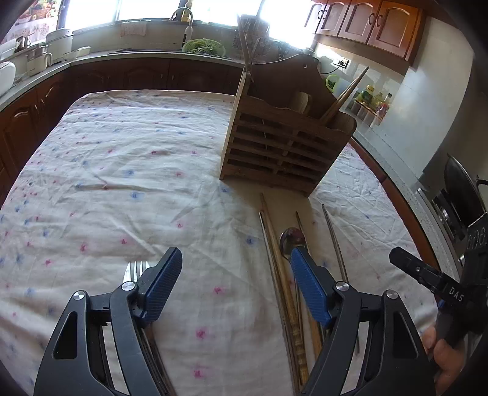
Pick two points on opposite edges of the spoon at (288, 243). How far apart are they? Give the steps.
Actual span ≈ 3.1 cm
Endpoints: (280, 251), (302, 232)
Span in pixels = √((302 − 280)² + (251 − 232)²) = 29 px
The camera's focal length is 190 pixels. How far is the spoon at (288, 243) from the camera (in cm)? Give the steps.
Distance = focal length × actual span / span in pixels = 190 × 3.1 / 29 = 20.3 cm
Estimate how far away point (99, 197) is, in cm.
17.3
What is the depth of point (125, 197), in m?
0.184
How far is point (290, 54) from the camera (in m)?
1.173
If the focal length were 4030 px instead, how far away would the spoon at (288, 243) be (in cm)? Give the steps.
Distance = focal length × actual span / span in pixels = 4030 × 3.1 / 29 = 430.8 cm
